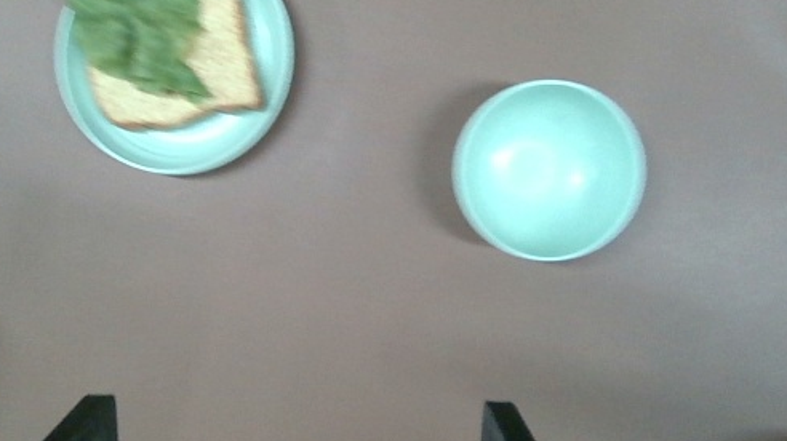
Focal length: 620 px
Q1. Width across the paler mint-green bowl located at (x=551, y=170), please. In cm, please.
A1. 14.2 centimeters

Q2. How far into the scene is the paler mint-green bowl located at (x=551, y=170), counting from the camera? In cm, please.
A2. 50.3 centimeters

